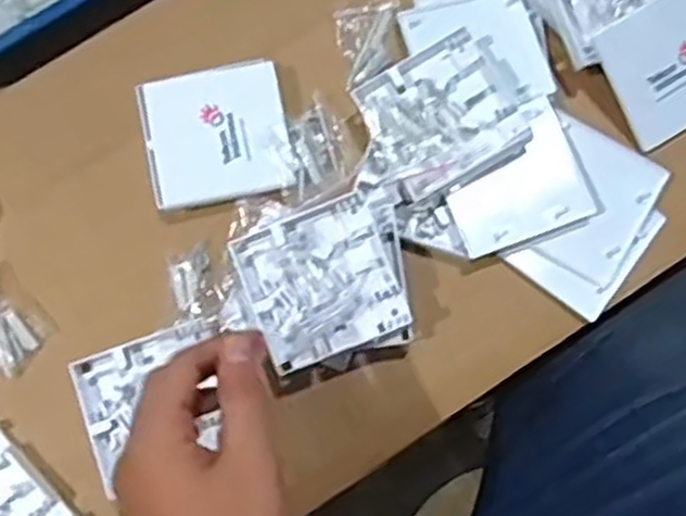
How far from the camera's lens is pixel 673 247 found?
1.653 feet

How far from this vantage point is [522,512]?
0.457 metres

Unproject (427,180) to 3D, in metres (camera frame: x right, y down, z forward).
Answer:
(0.053, -0.048, 0.490)

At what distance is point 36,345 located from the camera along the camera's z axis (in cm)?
52.0

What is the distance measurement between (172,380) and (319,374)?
0.440ft

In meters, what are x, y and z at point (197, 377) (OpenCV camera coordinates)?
(-0.070, 0.058, 0.396)

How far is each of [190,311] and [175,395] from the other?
13.2 cm

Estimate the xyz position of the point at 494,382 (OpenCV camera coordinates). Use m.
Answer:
(0.097, 0.079, 0.504)

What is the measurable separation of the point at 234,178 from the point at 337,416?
0.534 ft

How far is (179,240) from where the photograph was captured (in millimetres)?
529

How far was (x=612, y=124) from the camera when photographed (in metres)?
0.519

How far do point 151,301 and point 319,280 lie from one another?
0.115 m

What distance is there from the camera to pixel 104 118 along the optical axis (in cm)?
60.5

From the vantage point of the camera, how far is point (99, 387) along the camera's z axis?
0.508m

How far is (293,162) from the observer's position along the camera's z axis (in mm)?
513

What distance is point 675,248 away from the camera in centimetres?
50.3
